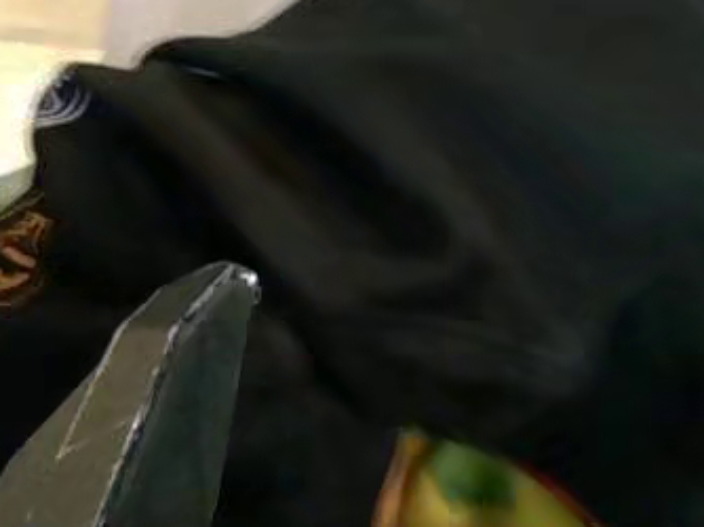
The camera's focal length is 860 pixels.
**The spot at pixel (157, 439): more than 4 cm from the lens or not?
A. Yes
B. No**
A

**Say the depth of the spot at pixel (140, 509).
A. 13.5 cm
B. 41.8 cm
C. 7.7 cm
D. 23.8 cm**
C

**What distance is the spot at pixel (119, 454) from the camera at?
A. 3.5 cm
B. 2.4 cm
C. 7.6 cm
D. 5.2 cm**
C

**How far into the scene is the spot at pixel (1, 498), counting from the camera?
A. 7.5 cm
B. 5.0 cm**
A

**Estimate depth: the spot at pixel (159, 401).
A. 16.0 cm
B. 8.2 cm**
B

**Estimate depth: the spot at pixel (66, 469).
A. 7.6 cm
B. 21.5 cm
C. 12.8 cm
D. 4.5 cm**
A

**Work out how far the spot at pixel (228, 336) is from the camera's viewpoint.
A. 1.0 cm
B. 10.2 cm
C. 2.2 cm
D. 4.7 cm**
B

